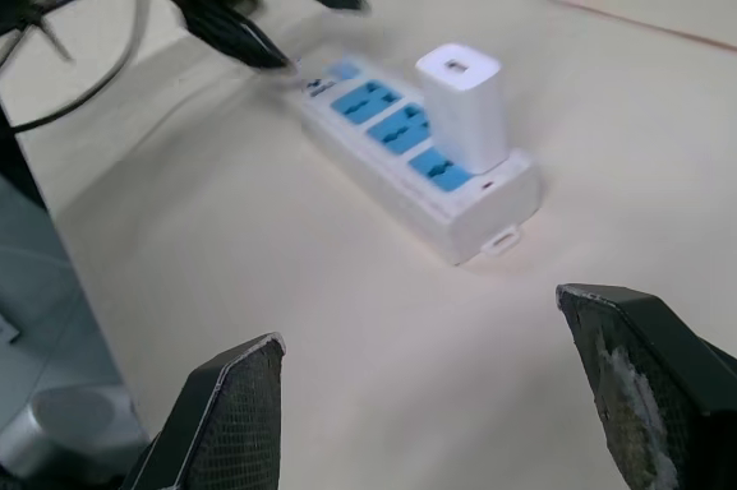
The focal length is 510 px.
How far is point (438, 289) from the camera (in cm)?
22.6
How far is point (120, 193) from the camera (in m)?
0.340
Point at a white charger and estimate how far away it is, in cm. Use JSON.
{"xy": [457, 74], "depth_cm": 19.8}
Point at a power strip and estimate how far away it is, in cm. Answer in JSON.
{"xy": [364, 115], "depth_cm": 26.6}
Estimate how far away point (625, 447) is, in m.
0.078
